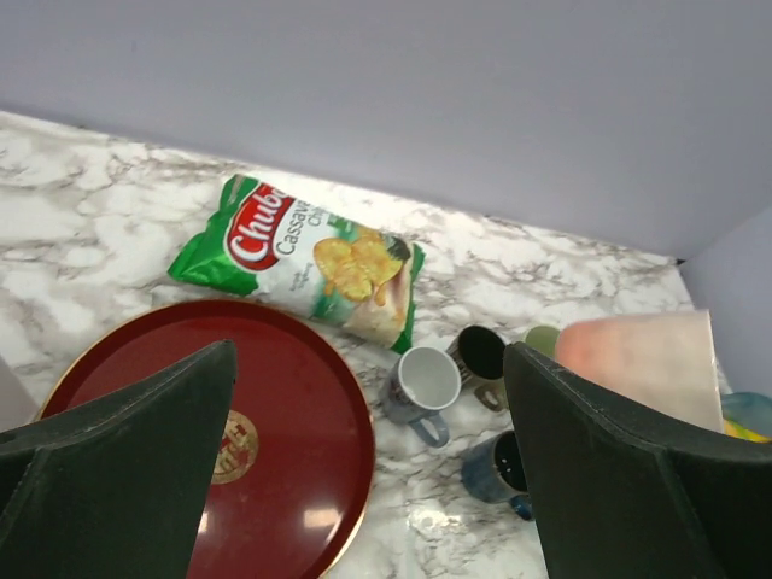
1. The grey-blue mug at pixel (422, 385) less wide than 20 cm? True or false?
true
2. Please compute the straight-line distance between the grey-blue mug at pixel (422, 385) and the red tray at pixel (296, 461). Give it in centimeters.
approximately 15 cm
